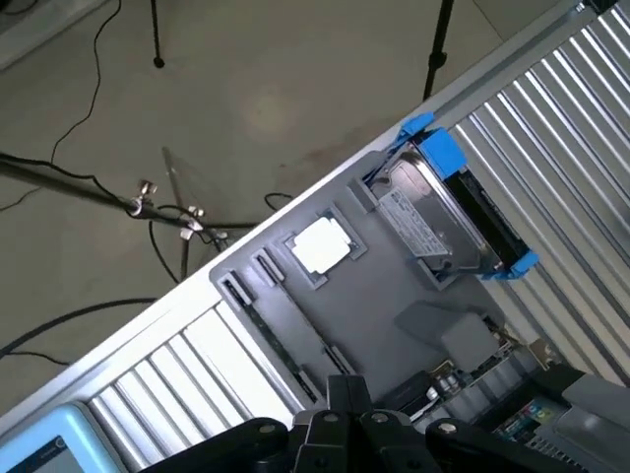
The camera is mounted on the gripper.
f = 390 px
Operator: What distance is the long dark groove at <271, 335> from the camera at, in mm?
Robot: 359 millimetres
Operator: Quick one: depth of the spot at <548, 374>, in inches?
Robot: 14.2 inches
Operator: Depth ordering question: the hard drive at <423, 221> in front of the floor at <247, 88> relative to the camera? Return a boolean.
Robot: true
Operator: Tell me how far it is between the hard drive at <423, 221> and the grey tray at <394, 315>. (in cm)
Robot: 12.6 centimetres
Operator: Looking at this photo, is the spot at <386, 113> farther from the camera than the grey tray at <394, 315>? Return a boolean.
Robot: true
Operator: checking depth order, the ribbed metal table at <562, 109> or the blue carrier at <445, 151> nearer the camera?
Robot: the blue carrier
